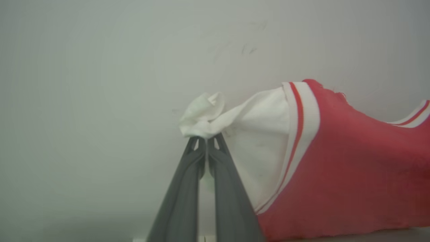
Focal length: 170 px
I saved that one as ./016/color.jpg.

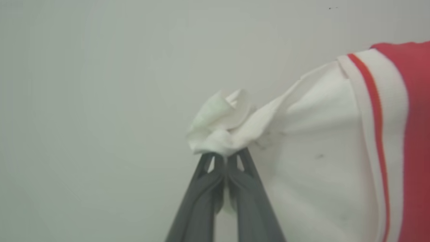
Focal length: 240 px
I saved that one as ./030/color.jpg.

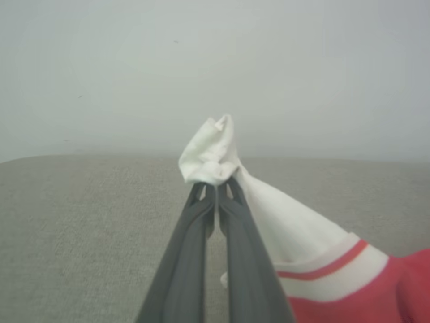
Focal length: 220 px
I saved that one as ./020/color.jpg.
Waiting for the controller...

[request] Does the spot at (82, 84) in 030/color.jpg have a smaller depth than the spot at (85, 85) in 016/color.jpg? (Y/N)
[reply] N.
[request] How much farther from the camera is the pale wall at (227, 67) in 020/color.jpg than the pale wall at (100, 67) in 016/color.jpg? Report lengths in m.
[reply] 0.206 m.
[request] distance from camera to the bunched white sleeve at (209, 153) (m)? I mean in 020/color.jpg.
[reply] 0.092 m.
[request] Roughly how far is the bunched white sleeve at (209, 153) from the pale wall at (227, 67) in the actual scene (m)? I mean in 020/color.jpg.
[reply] 0.407 m.
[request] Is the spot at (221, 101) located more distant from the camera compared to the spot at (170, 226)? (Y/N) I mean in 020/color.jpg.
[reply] Y.
